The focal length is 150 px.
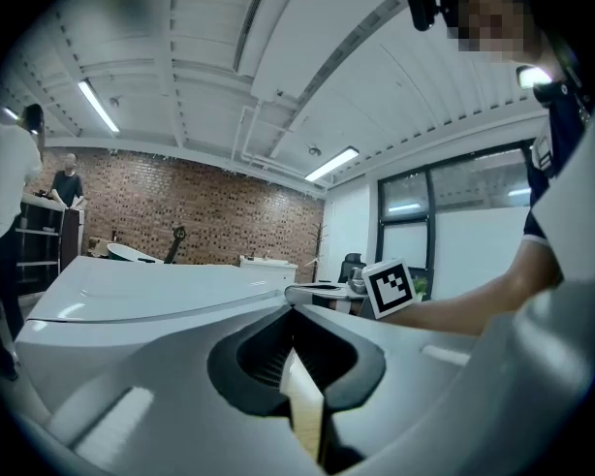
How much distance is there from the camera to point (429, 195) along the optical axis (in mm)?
1760

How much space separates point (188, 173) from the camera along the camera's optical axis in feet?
7.211

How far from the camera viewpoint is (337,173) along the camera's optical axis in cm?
306.6

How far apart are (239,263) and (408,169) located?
3.512m

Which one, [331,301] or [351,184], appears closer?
[331,301]

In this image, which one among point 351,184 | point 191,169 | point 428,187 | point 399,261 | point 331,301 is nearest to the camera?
point 399,261

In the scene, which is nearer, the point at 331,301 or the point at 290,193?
the point at 331,301

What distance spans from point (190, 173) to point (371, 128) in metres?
3.132

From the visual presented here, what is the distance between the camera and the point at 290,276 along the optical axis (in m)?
2.738

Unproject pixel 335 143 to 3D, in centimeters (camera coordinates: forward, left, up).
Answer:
(216.3, -64.7, 158.0)

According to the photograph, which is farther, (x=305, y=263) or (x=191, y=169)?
(x=305, y=263)

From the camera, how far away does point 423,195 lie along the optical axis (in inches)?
73.16

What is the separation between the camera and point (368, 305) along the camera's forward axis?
0.566 feet

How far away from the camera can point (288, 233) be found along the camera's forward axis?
10.340 ft

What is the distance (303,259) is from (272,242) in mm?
837

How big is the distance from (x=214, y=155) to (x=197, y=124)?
680mm

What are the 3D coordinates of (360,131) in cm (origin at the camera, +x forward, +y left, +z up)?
(178.7, -94.8, 158.4)

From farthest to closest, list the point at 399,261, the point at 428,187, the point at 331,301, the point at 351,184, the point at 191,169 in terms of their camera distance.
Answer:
the point at 351,184
the point at 191,169
the point at 428,187
the point at 331,301
the point at 399,261

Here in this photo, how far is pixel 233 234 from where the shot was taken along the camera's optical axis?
262.3 cm

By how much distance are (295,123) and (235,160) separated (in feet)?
5.029

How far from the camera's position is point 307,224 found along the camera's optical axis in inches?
133.36

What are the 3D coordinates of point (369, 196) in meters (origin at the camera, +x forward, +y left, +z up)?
(2.451, -1.315, 0.758)

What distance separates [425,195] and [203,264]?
3.950 m
